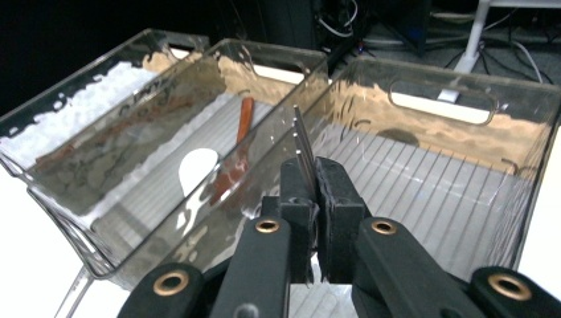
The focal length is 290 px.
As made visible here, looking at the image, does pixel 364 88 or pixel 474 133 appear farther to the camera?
pixel 364 88

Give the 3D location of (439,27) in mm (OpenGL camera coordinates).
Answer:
(898, 741, -1606)

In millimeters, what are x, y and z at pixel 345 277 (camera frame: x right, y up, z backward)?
(18, -32, -78)

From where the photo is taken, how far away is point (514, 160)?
0.234 m

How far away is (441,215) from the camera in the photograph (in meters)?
0.228

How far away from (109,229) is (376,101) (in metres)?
0.304

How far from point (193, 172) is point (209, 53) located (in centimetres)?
15.1

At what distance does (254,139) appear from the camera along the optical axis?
0.768ft

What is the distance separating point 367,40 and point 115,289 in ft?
5.603

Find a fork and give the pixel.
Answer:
(302, 149)

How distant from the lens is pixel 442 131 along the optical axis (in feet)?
0.856

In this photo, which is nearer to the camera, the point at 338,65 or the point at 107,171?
the point at 107,171

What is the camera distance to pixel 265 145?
0.249 m

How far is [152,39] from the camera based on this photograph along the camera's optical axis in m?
0.462

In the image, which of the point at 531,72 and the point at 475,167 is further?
the point at 531,72

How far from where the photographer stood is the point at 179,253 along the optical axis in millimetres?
175

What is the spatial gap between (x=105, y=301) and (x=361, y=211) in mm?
264

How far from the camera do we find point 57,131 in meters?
0.404
